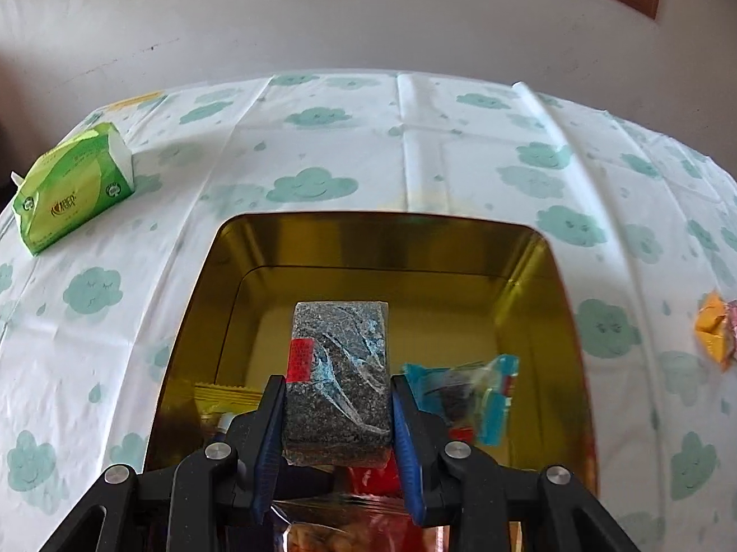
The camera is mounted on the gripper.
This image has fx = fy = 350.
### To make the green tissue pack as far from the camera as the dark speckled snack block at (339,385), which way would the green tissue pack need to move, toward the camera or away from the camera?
Toward the camera

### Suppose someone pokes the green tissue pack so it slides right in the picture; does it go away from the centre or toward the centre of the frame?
Toward the centre

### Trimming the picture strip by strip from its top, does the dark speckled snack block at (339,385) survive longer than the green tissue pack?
Yes

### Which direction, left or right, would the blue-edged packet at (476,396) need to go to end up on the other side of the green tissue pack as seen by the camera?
Left

